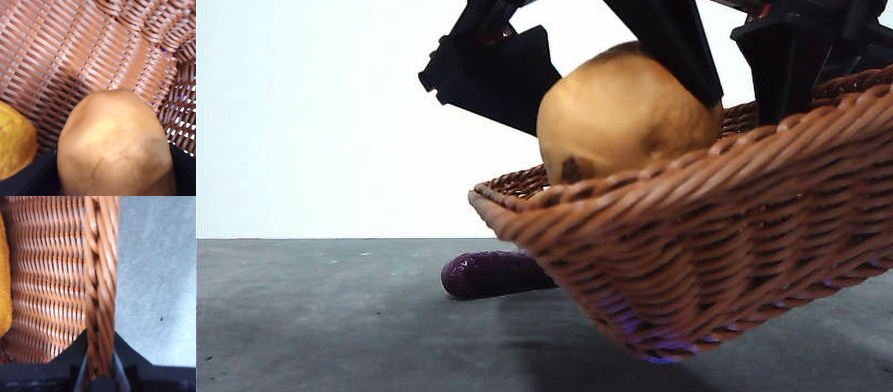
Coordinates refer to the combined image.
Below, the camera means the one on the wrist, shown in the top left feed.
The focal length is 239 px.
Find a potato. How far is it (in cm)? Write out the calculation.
Location: (114, 160)
Edges: (58, 174), (171, 154)
Span in the image = √((171 - 58)² + (174 - 154)²) = 115 px
Physical span ≈ 5.0 cm
Depth = focal length × physical span / span in the image = 239 × 5.0 / 115 = 10.4 cm
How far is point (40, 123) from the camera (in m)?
0.20
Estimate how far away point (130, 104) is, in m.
0.10
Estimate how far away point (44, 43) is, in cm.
19.8
